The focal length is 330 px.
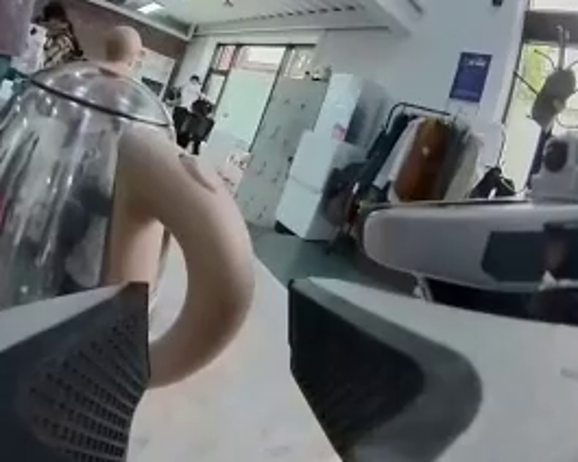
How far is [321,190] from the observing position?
324.3cm

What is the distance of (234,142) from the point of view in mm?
4715

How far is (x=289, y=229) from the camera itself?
3.565m

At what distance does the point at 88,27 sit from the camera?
4.394m

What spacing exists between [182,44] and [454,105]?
4.468 meters

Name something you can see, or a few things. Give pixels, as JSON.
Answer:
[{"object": "kettle", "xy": [35, 195]}]

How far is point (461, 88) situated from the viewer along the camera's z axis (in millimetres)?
2747

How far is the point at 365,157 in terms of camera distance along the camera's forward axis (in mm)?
3373

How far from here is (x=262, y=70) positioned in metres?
4.727

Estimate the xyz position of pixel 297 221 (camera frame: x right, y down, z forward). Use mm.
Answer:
(91, -96, 3444)

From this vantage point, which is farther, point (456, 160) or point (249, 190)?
point (249, 190)

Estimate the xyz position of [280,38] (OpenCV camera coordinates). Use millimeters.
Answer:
(-45, -2911, 4454)

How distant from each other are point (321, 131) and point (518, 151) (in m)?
1.841

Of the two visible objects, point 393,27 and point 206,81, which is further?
point 206,81

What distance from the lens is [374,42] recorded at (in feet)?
11.022

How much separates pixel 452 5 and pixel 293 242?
2.911 m

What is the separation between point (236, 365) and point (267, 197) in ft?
11.671
